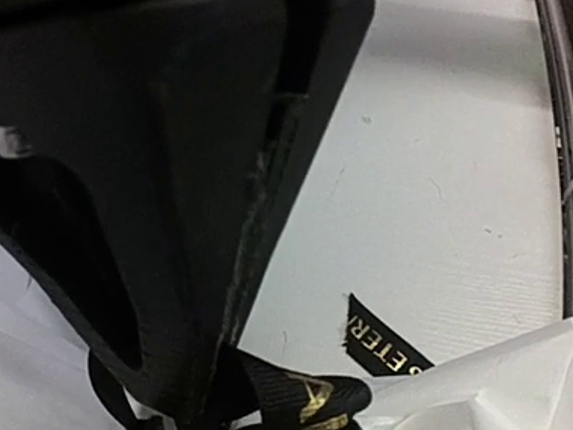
### How far into the scene is pixel column 517, row 184, counting from the camera? Report lengths in centimeters.
About 29.7 cm

### When you look at this picture and think about how far things are from the camera, which would you say is nearer, pixel column 323, row 95 or pixel column 486, row 163?
Pixel column 323, row 95

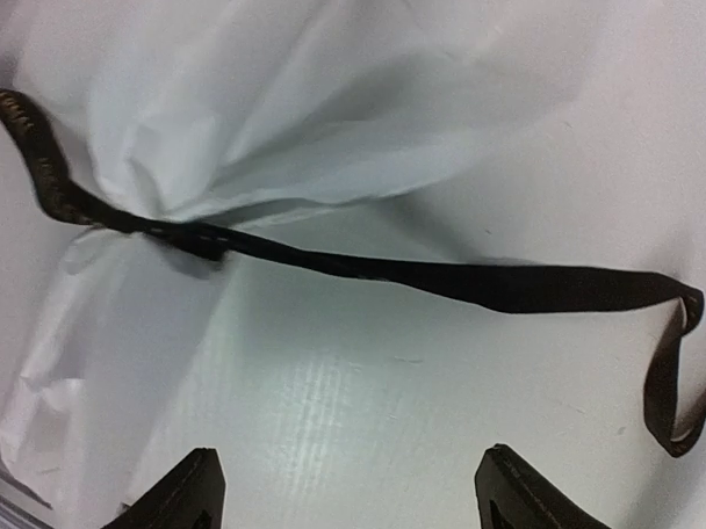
### How far into the scene is pixel column 228, row 11, counting from the camera? Report lengths in centimeters.
About 18.1 cm

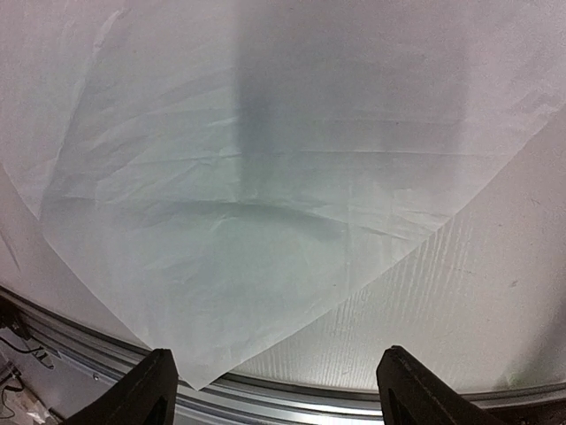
### How far into the scene is pixel column 164, row 351, counting from the camera? Report lengths in centimeters.
About 9.2 cm

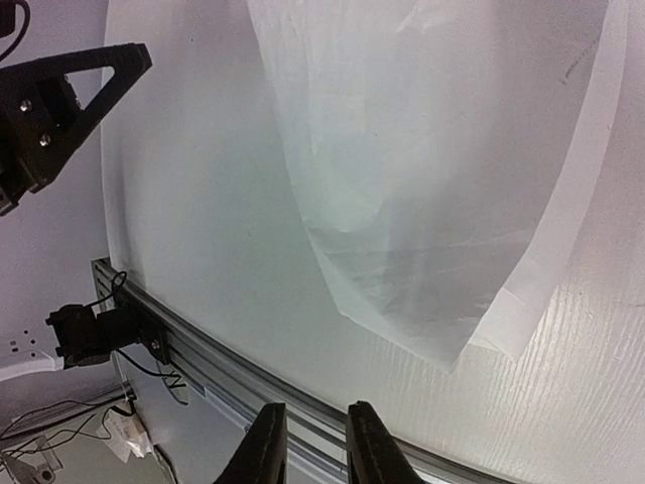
### How far into the scene is pixel column 369, row 47, counting from the camera? Report lengths in centimeters.
About 12.7 cm

